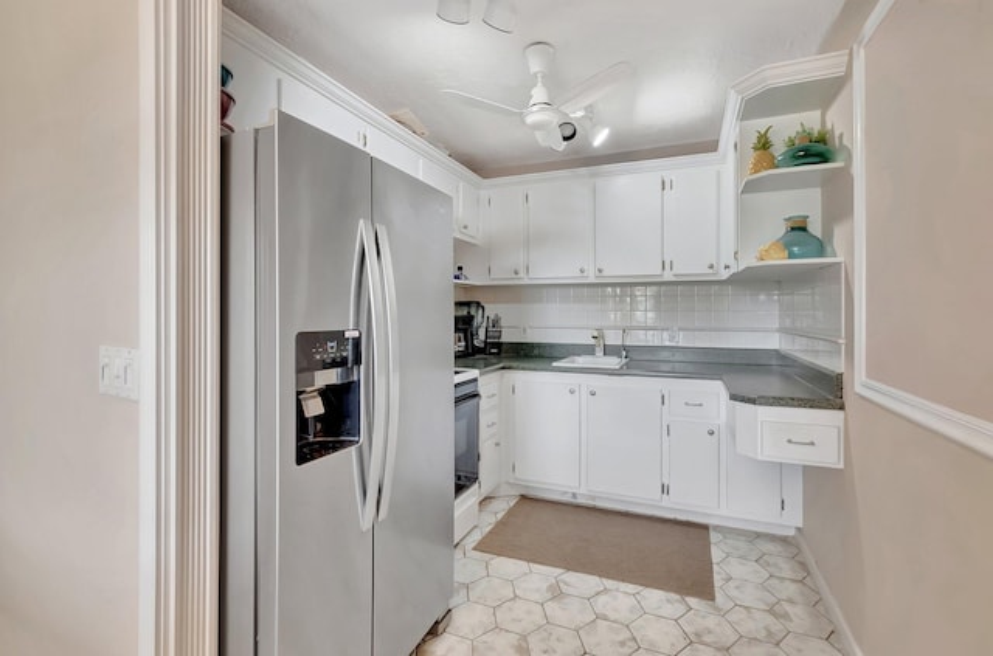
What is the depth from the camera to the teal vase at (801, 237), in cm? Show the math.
Edges: (778, 239), (821, 239)
True size across the view ≈ 19.1 cm
Apparent size = 821 - 778 = 43 px
Focal length ≈ 450 px
Depth = focal length * true size / apparent size = 450 * 19.1 / 43 = 199.9 cm
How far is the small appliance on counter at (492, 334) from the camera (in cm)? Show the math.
Edges: (495, 314), (492, 354)
True size across the view ≈ 33.5 cm
Apparent size = sqrt((495 - 492)^2 + (354 - 314)^2) = 40 px
Depth = focal length * true size / apparent size = 450 * 33.5 / 40 = 376.9 cm
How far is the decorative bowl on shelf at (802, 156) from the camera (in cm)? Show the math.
Edges: (776, 157), (833, 151)
True size across the view ≈ 23.5 cm
Apparent size = sqrt((833 - 776)^2 + (157 - 151)^2) = 57 px
Depth = focal length * true size / apparent size = 450 * 23.5 / 57 = 185.5 cm
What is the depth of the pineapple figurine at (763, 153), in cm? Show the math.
Edges: (763, 129), (762, 172)
True size across the view ≈ 19.9 cm
Apparent size = sqrt((763 - 762)^2 + (172 - 129)^2) = 43 px
Depth = focal length * true size / apparent size = 450 * 19.9 / 43 = 208.3 cm
